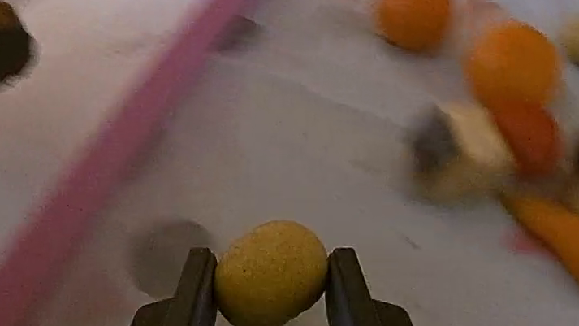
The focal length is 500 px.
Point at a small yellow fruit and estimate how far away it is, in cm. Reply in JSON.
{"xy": [270, 274], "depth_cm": 10.7}
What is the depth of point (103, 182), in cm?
17.8
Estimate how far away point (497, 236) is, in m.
0.161
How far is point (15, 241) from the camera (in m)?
0.138
